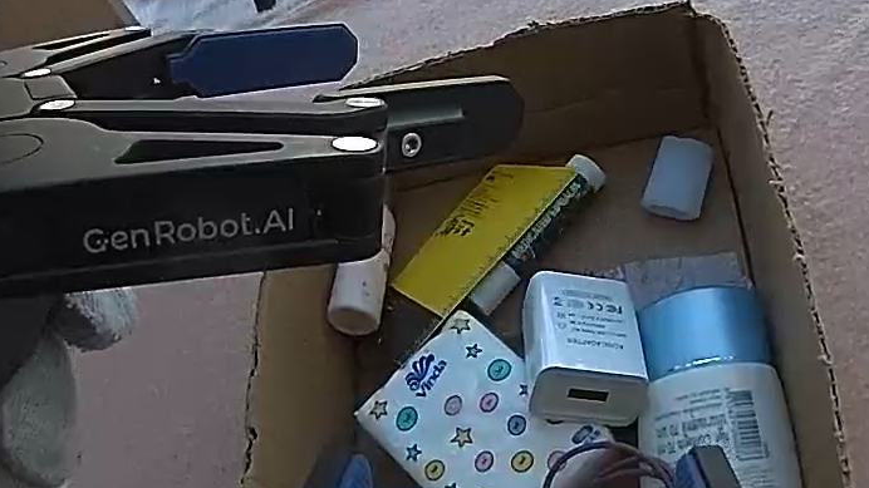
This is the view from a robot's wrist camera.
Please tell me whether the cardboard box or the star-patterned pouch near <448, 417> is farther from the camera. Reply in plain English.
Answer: It would be the cardboard box.
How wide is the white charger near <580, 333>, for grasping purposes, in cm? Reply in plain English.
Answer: Roughly 3.6 cm.
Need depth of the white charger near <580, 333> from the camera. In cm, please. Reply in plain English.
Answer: That's 23.9 cm.
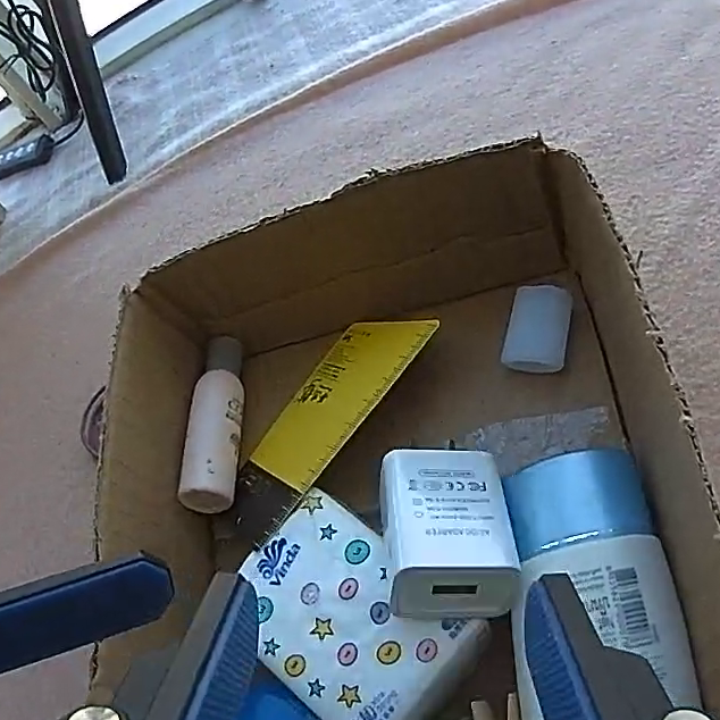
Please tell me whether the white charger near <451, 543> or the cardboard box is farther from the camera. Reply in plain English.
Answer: It would be the cardboard box.
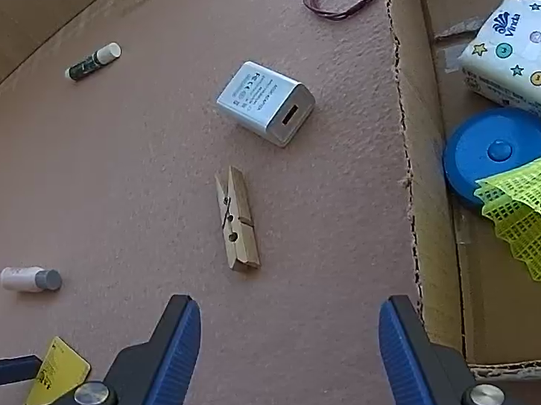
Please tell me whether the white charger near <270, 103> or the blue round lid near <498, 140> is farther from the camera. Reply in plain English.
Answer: It would be the white charger.
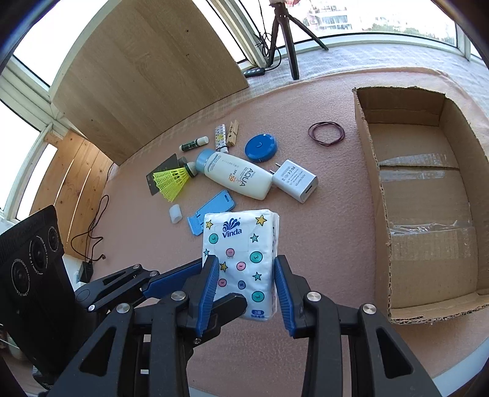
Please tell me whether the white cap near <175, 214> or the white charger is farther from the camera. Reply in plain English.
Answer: It would be the white cap.
